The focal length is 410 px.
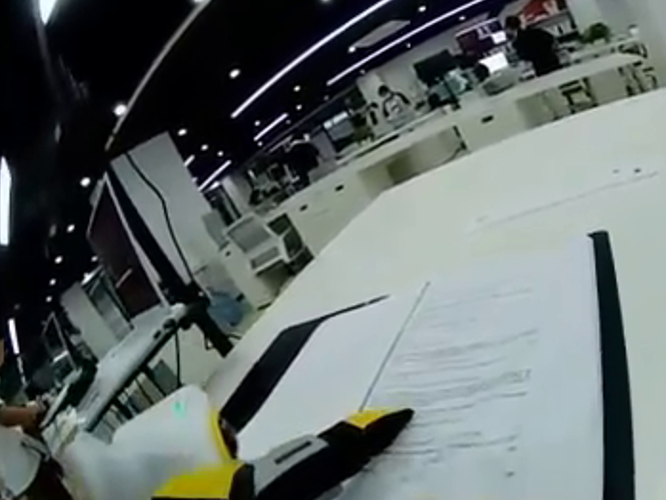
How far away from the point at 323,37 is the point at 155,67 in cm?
263.9

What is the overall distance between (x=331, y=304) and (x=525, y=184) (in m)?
0.36

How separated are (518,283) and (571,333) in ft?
0.32

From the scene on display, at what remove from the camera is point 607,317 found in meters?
0.22

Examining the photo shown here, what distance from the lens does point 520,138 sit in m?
0.93

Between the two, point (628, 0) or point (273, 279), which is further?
point (273, 279)

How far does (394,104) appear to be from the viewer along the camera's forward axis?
227.87 inches

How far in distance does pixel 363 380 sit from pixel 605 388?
21.0 cm

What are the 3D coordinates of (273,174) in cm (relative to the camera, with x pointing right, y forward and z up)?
(-89.0, 575.7, 108.3)

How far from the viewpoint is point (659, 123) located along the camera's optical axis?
1.656 feet

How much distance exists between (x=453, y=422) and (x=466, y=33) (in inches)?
208.84

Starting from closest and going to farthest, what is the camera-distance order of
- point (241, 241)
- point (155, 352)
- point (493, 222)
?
point (493, 222), point (155, 352), point (241, 241)

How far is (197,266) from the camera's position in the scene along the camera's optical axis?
4549 mm

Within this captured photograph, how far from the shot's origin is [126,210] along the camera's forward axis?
0.59 m

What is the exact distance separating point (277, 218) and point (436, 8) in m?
4.64

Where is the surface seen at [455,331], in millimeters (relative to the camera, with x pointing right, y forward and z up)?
(100, 316, -67)

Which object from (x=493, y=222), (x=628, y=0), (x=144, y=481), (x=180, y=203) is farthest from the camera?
(x=180, y=203)

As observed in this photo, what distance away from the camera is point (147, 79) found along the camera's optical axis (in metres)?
3.40

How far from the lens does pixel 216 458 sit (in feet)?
0.46

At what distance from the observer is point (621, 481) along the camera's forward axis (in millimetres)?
126

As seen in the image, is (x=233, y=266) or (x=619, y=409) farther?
(x=233, y=266)

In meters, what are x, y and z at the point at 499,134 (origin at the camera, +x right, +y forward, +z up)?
(0.932, 2.165, 0.707)

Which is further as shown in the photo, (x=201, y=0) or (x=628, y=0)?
(x=201, y=0)
